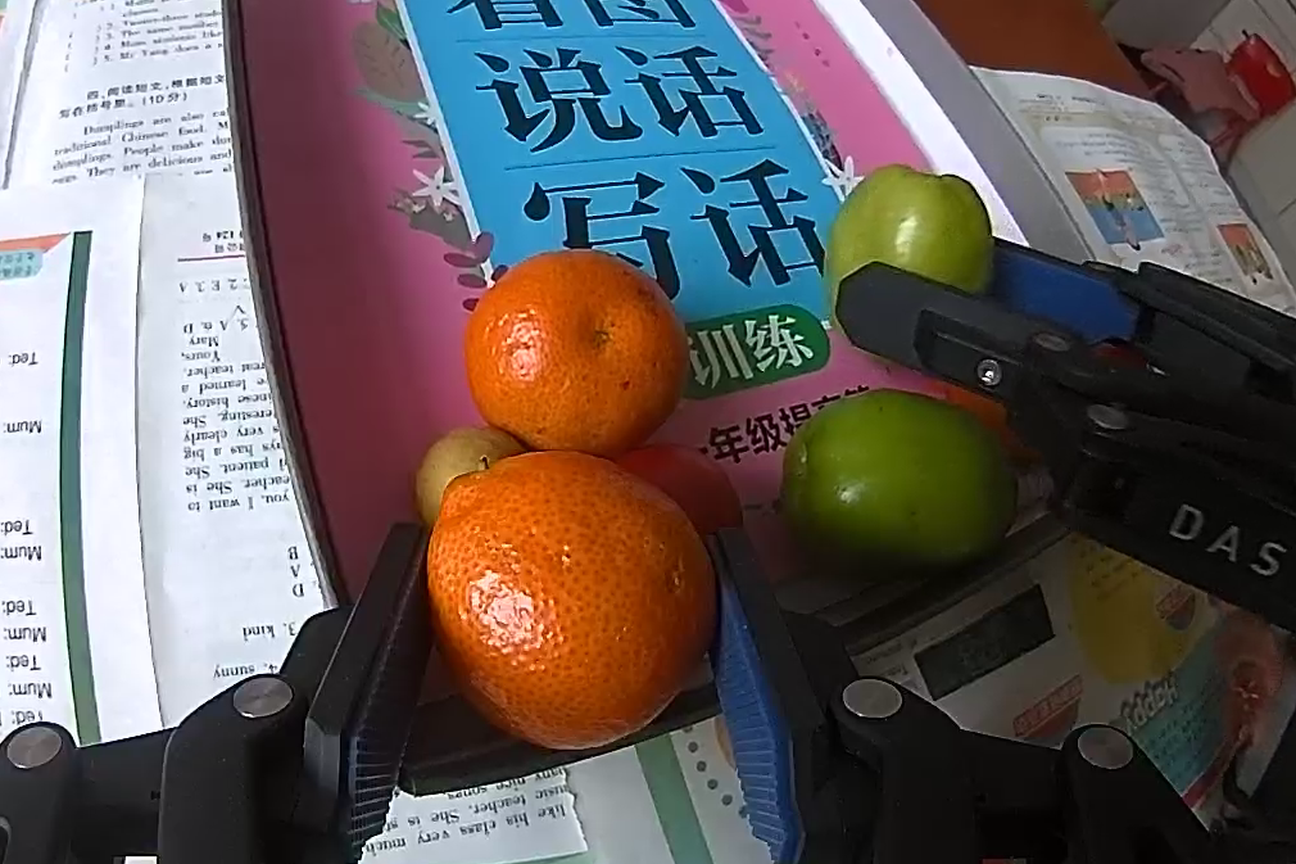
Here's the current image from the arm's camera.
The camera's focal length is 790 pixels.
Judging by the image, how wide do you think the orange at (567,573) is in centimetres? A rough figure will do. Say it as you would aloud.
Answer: Four centimetres.
